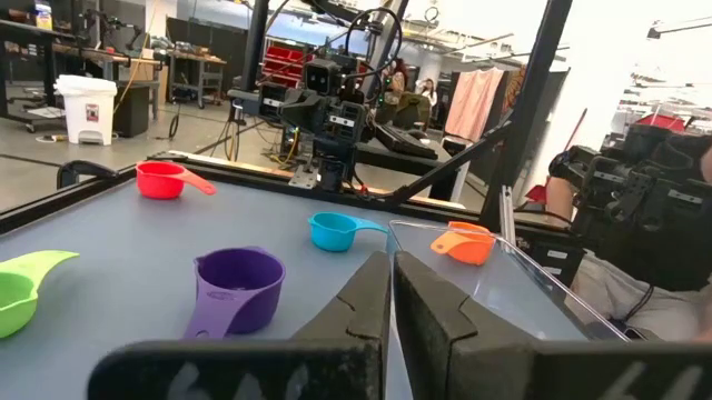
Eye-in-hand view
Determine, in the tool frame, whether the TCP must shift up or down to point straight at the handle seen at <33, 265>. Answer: Shift down.
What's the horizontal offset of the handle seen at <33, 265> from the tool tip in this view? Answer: That's 310 mm left.
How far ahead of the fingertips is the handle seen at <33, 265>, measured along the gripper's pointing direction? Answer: Something like 191 mm.
